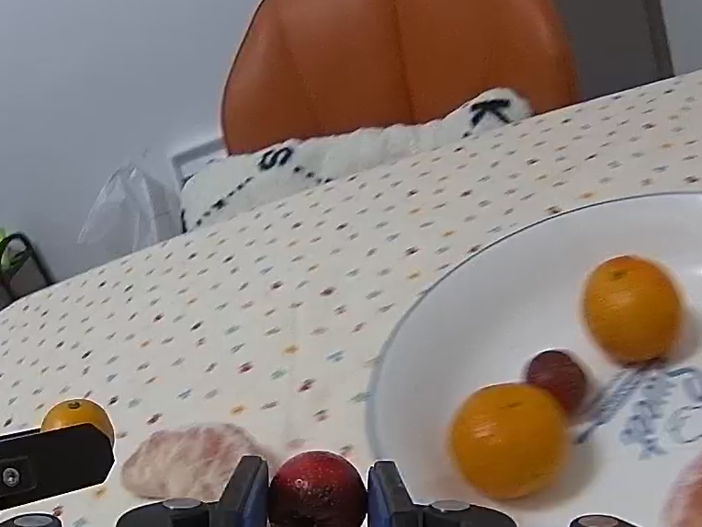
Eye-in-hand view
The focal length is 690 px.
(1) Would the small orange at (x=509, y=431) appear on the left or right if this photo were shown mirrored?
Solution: left
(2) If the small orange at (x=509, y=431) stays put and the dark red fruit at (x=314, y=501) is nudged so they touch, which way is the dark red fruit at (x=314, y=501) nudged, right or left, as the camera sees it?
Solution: right
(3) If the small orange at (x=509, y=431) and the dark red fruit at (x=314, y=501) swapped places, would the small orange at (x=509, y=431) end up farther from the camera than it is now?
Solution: no
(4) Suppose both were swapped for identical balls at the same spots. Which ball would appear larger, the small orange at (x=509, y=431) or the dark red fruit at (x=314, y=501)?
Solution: the dark red fruit
